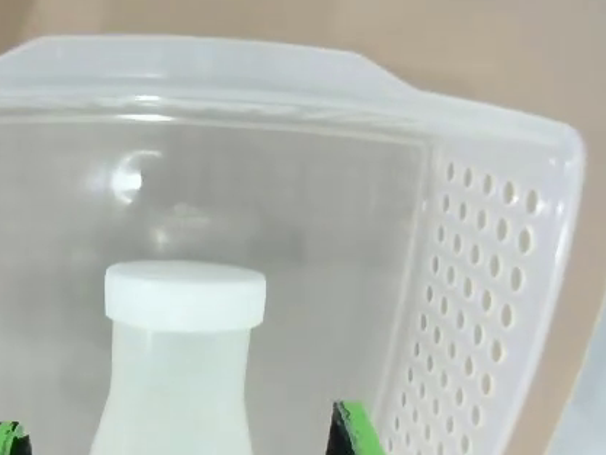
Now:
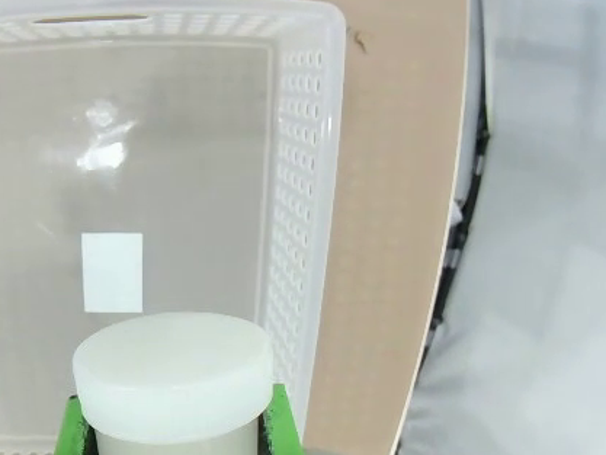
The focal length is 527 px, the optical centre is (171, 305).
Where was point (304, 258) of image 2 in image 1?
out of view
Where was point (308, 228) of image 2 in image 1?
[471, 433]
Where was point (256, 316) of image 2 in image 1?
out of view
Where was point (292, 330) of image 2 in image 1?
out of view
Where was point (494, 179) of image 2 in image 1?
hidden
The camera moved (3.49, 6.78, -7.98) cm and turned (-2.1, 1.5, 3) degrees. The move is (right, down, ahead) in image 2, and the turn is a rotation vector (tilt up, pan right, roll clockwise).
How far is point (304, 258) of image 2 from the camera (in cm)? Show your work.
Match in image 1: out of view, so can't triangulate
Estimated depth ≈ 24.8 cm
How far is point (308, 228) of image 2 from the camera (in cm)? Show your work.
Match in image 1: (471, 433)
Lens distortion: too large to triangulate
Estimated depth ≈ 23.8 cm
